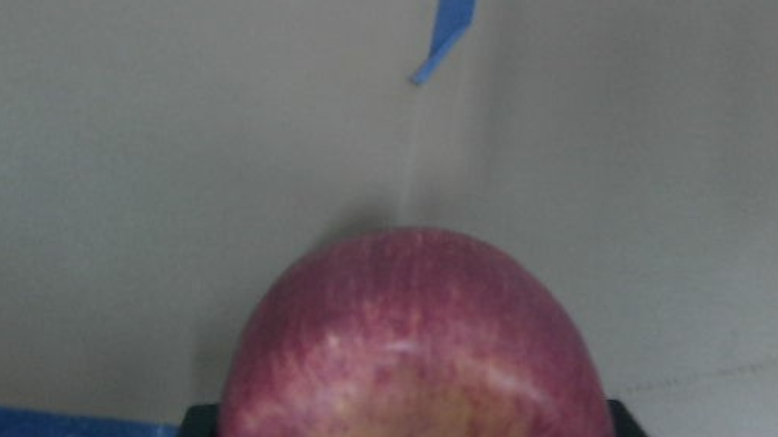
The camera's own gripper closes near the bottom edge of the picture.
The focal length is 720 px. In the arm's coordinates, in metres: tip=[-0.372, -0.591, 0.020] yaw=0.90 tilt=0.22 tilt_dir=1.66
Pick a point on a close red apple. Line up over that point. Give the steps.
Close red apple: pixel (414, 400)
Spot straight below the gripper: (400, 429)
Gap right in the picture ≈ -0.004 m
Gap up in the picture ≈ 0.016 m
Picture right, in the arm's axes = (cos(yaw), sin(yaw)) = (cos(0.90), sin(0.90)) = (0.622, 0.783)
Picture up, in the arm's axes = (-sin(yaw), cos(yaw)) = (-0.783, 0.622)
Move = gap right * picture right + gap up * picture up = -0.004 * (0.622, 0.783) + 0.016 * (-0.783, 0.622) = (-0.015, 0.007) m
Goal = tip + move = (-0.372, -0.591) + (-0.015, 0.007) = (-0.387, -0.584) m
Length of the move = sqrt((-0.015)^2 + 0.007^2) = 0.017 m
Already lined up (within 0.02 m)? 0.017 < 0.02, so yes
